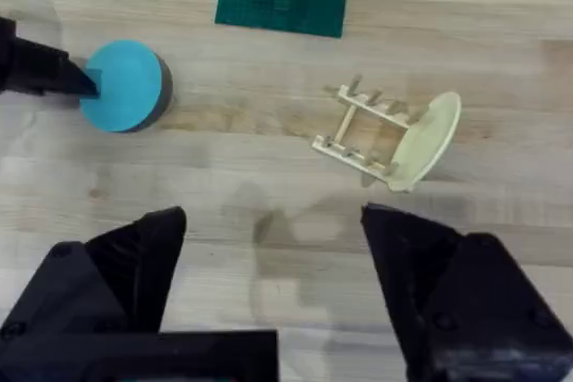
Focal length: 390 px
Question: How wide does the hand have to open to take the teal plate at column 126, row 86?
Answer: about 8.4 centimetres

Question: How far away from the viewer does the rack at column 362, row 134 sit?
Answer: about 46.8 centimetres

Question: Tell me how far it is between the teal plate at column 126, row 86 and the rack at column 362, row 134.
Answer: about 28.9 centimetres

